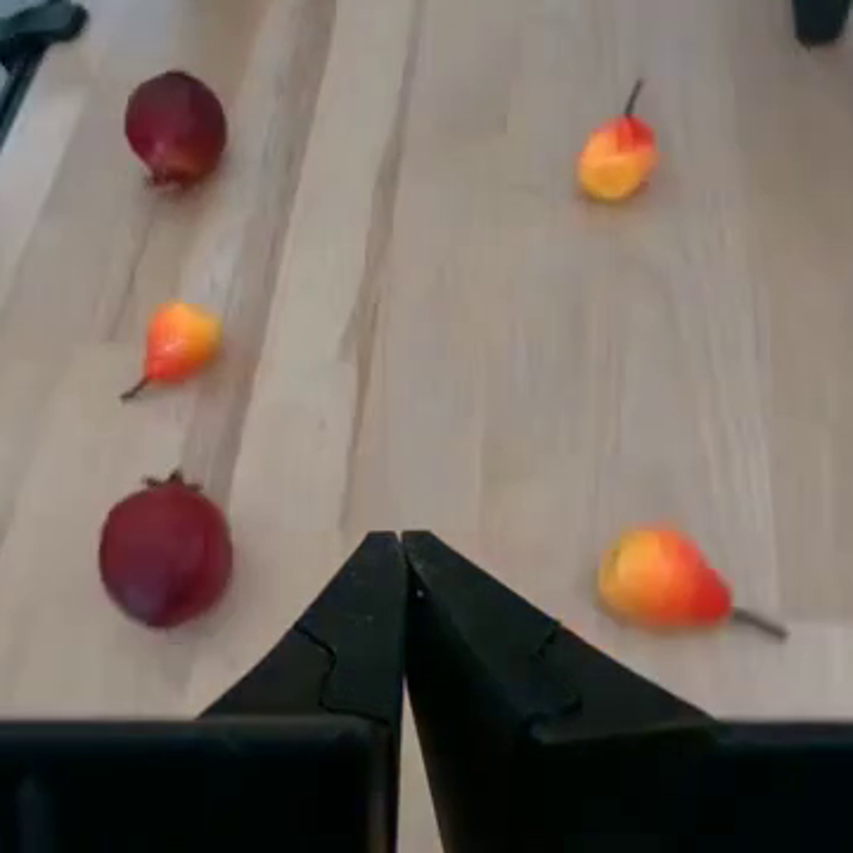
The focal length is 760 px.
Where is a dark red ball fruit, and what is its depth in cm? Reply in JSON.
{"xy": [167, 543], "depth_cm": 24.5}
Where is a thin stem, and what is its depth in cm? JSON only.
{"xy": [747, 617], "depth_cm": 22.8}
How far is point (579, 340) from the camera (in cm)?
28.6
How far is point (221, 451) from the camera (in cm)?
30.1
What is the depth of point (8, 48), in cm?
46.9
